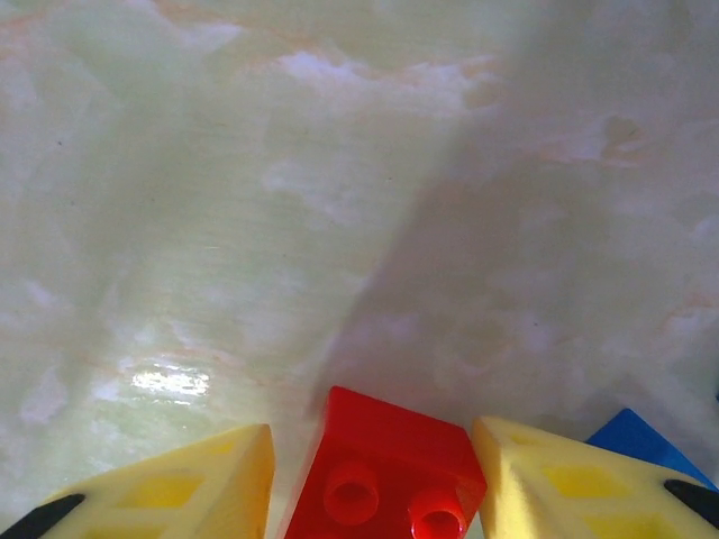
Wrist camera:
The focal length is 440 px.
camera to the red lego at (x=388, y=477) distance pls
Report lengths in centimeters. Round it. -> 8
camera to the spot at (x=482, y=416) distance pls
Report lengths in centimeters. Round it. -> 10
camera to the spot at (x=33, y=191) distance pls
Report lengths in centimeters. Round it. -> 9
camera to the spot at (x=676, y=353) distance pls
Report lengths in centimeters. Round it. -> 9
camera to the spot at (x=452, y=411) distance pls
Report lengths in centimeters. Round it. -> 10
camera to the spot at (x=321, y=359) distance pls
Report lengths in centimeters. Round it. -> 9
